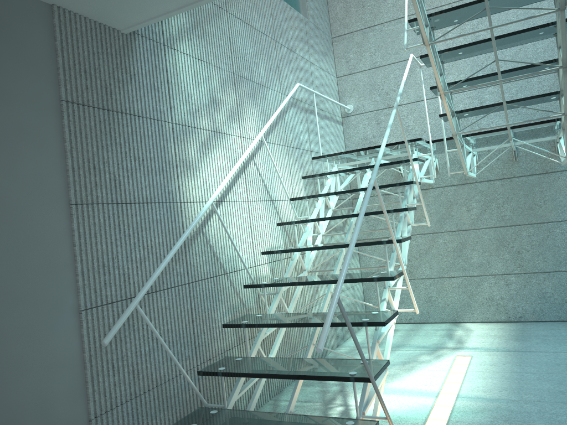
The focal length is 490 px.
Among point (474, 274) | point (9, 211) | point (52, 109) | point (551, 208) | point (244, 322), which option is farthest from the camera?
point (474, 274)

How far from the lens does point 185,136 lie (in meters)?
2.56

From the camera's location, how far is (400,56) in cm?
457

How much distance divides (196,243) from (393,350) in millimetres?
1995

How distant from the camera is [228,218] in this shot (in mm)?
2823

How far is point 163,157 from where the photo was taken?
2.37 m

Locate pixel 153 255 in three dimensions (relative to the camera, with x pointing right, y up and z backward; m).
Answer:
(-0.59, -0.27, -2.23)

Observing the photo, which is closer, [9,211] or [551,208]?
[9,211]

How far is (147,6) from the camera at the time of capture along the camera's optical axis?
2027 mm

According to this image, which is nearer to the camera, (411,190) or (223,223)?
(223,223)

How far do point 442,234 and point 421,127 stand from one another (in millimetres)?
993

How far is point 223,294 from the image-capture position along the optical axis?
268 cm

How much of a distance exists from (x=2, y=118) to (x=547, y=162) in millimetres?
3914

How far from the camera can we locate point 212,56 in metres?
2.88

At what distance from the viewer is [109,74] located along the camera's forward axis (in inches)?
84.1

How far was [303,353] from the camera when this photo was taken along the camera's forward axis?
3427 mm

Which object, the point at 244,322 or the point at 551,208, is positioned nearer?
the point at 244,322

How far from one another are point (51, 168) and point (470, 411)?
88.9 inches

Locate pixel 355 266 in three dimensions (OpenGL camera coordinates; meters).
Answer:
(0.68, -0.67, -4.62)

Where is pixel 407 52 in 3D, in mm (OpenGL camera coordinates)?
(1150, 1321, -4541)

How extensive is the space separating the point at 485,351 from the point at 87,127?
2979 millimetres

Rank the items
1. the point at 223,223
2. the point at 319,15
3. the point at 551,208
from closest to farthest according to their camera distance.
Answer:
the point at 223,223 → the point at 551,208 → the point at 319,15

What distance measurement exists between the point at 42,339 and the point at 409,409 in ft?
6.05
